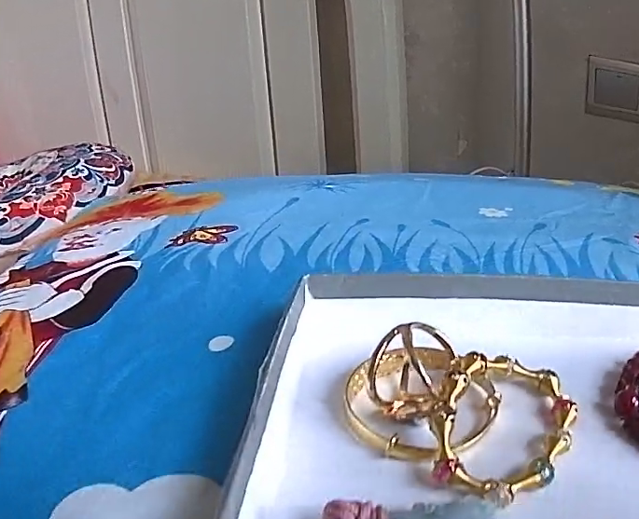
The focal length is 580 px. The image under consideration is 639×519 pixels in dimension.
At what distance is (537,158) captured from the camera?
2.646 feet

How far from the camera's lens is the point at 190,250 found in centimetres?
38.2

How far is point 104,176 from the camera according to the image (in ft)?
2.266

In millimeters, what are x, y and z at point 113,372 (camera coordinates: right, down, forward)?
(-100, 52, 262)

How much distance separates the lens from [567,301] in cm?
25.5

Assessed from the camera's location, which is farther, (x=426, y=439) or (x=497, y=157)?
(x=497, y=157)

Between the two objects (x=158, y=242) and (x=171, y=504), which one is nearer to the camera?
(x=171, y=504)

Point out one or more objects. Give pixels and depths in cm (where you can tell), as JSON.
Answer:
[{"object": "gold bangles", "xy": [451, 400]}, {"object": "shallow white tray", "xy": [265, 428], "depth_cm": 18.5}]

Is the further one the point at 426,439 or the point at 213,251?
the point at 213,251

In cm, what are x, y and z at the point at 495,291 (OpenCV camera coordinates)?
(8.2, 1.3, 25.9)

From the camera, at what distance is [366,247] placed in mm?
369

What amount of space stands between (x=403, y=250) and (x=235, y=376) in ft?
0.513

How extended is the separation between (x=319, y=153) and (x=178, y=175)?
254 millimetres

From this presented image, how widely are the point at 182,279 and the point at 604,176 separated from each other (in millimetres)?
680

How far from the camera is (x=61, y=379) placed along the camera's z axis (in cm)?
26.0

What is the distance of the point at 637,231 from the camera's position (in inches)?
15.33

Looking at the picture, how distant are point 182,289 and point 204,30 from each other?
646 mm

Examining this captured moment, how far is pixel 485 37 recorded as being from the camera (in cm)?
76.4
